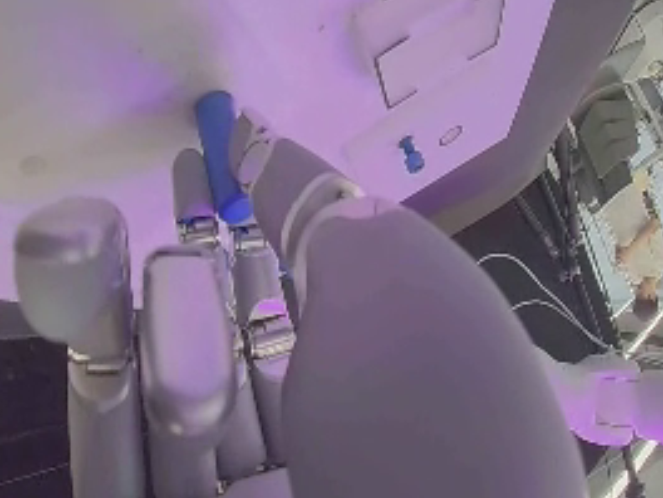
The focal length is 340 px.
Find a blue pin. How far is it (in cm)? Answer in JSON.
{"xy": [217, 152], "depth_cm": 12.7}
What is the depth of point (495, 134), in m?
0.319
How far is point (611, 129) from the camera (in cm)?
145.2
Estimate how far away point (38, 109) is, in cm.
9.7
